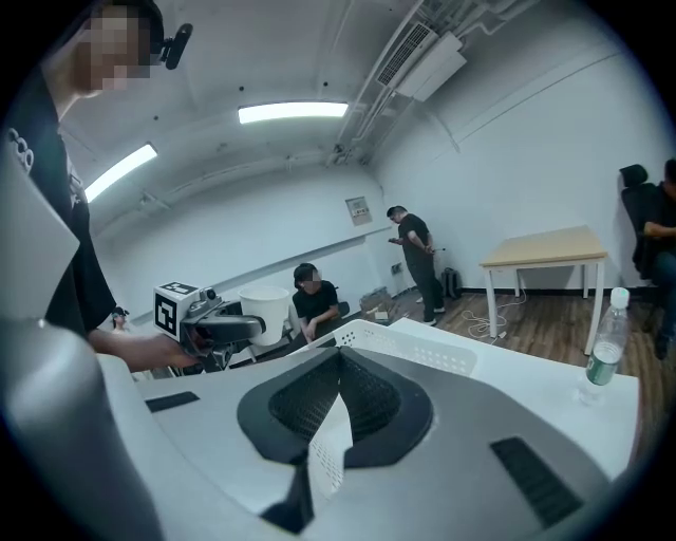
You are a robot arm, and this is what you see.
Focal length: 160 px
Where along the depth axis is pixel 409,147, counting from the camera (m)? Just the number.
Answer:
2.17
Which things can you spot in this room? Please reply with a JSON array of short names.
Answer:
["plastic bottle", "wooden-topped table", "white table", "white bucket-like container", "hand-held gripper with a black and white marker", "people", "ceiling lights", "office chair", "white cable"]
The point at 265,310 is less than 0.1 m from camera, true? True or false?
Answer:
false
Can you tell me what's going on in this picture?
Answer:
A fisheye view from a gripper shows a room with white walls and a wooden floor, where one person stands close by with a hand-held device while others sit or stand in the background near tables.
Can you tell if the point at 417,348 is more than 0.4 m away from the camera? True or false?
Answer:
false
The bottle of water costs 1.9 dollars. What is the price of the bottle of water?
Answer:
The bottle of water costs 1.9 dollars.
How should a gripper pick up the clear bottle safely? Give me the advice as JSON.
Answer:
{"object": "clear plastic bottle", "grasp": "around the body, from the side", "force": "gentle, so the thin plastic is not crushed", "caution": "keep it upright and avoid knocking it off the table edge"}
